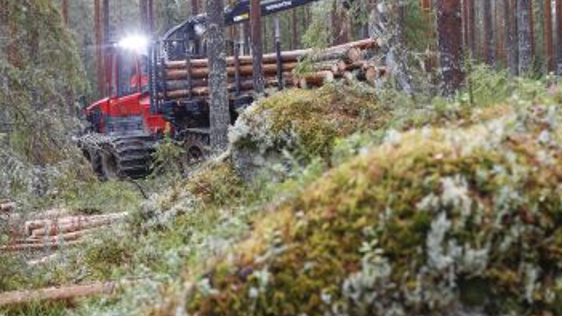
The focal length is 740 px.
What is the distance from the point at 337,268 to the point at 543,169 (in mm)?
1053

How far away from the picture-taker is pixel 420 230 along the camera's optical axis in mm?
3218

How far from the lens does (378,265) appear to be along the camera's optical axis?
3.17 metres

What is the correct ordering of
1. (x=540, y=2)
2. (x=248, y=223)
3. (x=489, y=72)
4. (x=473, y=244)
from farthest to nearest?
(x=540, y=2) > (x=489, y=72) > (x=248, y=223) > (x=473, y=244)

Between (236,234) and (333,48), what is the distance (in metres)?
10.5

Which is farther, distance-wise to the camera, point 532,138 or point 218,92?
point 218,92

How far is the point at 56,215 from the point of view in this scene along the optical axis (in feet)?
39.6

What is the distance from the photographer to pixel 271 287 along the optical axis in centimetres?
326

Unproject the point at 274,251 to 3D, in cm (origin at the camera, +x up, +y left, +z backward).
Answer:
(-42, 3, -334)

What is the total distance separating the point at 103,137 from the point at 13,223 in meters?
8.34

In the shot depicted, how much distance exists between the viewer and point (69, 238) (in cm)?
1114

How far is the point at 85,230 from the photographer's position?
11.3 m

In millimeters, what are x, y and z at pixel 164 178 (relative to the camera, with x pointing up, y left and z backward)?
(-420, 2350, -14854)

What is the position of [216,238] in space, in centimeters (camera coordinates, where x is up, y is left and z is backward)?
(-42, 34, -386)

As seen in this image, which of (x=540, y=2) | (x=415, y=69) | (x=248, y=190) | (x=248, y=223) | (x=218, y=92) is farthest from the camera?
(x=540, y=2)

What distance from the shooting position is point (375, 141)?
427cm

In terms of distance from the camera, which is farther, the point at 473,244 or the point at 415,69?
the point at 415,69

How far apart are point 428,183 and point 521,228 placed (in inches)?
17.4

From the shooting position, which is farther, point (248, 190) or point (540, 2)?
point (540, 2)

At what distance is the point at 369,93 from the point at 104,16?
25.5m

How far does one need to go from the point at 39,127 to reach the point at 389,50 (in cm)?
459

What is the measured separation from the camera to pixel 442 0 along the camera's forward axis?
9.81m

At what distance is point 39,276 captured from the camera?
781 centimetres
